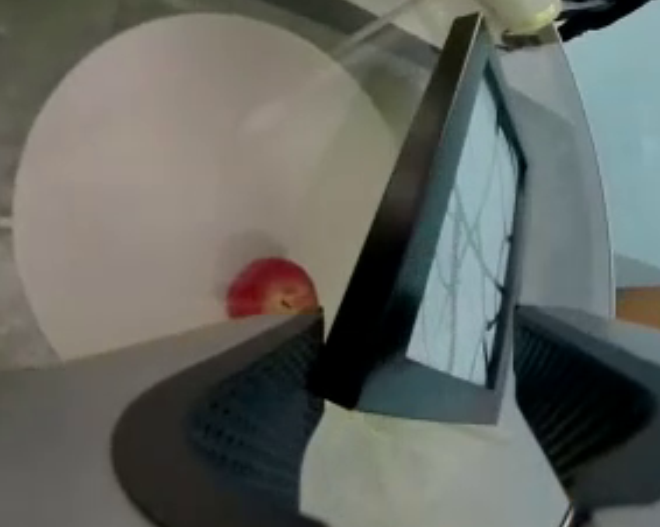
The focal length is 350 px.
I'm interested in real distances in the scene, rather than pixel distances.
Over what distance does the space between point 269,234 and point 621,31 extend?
0.871 m

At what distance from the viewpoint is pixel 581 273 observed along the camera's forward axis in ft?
1.114

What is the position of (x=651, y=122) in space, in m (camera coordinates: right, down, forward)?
(1.257, -0.480, 0.934)

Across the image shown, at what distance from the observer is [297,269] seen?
32.0cm

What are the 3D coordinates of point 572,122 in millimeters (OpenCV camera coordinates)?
(279, -152, 321)

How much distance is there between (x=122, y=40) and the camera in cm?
27.9

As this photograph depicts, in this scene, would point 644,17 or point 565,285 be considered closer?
point 565,285

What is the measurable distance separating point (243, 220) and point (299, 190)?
0.237 ft

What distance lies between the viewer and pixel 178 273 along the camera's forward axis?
0.334 meters

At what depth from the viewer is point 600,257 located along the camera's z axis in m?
0.330

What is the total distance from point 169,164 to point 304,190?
5.69 inches

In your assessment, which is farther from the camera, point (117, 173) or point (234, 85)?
point (234, 85)

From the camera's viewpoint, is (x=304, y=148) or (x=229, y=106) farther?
(x=304, y=148)

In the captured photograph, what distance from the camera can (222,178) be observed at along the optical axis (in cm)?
35.0

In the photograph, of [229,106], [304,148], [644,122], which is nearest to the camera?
[229,106]

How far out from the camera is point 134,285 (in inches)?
12.38

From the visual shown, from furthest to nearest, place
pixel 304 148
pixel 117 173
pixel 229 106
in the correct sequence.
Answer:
pixel 304 148 → pixel 229 106 → pixel 117 173

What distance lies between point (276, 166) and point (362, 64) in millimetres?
193

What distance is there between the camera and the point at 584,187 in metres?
0.335

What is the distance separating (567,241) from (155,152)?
0.441 meters

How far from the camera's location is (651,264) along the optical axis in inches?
46.79

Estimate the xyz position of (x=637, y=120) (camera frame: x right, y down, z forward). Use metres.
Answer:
(1.216, -0.502, 0.971)

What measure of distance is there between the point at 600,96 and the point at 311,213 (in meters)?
1.336
